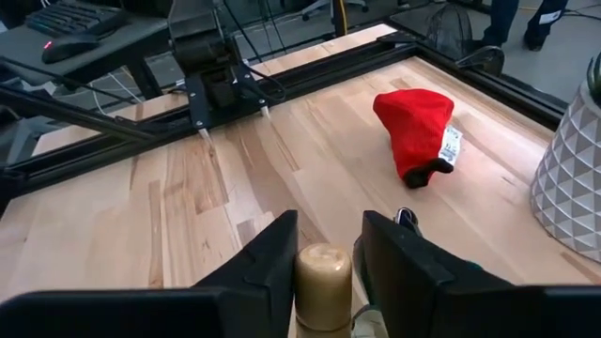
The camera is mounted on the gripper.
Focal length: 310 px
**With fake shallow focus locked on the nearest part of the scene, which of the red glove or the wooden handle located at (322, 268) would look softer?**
the red glove

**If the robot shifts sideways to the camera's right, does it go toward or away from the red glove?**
toward

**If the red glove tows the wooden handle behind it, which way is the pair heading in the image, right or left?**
right

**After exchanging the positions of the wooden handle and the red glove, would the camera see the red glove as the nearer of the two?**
yes

